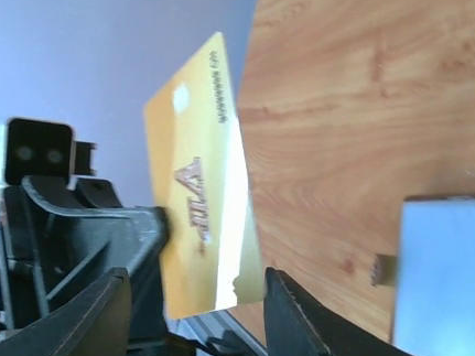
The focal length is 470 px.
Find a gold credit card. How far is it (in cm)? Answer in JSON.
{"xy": [212, 257], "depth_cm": 14.9}
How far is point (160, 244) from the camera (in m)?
0.170
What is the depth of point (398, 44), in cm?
36.4
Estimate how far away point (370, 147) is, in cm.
37.9
